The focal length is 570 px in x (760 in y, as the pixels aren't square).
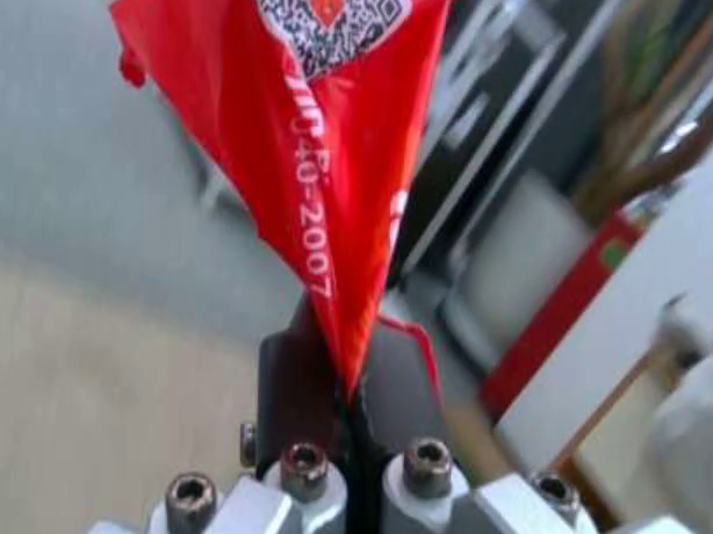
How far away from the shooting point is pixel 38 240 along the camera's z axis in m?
0.838

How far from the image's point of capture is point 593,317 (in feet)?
4.521

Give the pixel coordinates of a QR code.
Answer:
(328,1)

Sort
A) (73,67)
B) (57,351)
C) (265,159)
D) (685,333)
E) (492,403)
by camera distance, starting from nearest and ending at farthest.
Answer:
(265,159)
(57,351)
(685,333)
(73,67)
(492,403)

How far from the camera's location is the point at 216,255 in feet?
4.073

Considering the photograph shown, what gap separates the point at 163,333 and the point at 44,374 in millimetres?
249

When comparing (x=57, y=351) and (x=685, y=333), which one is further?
(x=685, y=333)

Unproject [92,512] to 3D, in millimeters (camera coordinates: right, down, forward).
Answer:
(-289, 202, 578)

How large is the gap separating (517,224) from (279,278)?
0.804 m

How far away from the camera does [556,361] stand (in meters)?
1.421

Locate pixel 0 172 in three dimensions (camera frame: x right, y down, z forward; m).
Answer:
(-0.591, -0.120, 0.883)

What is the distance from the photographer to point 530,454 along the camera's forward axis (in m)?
1.423

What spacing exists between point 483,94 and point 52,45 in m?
1.173

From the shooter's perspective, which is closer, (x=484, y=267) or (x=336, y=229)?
(x=336, y=229)

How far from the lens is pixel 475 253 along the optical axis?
1917 mm

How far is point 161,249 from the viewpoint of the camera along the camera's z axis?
1.091m

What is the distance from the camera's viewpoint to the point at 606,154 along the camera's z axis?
77.36 inches

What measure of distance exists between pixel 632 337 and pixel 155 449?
1.049m
